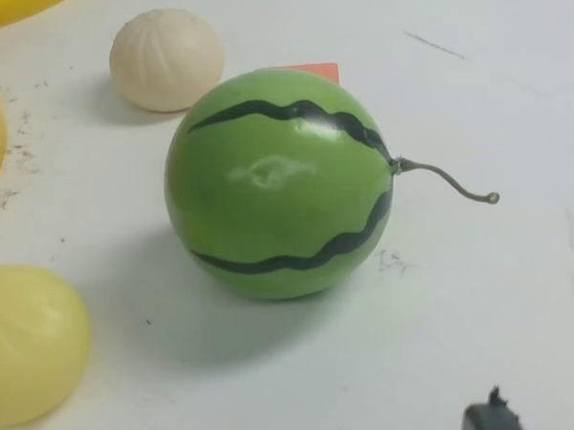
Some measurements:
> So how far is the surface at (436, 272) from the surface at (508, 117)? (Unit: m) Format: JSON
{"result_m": 0.102}
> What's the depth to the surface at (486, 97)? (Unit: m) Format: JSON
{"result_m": 0.391}
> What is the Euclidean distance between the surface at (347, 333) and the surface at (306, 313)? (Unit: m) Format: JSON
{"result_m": 0.017}
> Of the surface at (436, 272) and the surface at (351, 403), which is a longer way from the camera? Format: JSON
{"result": "surface at (436, 272)"}
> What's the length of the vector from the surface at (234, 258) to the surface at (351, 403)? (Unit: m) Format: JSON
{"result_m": 0.059}
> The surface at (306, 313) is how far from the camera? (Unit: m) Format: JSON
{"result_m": 0.298}
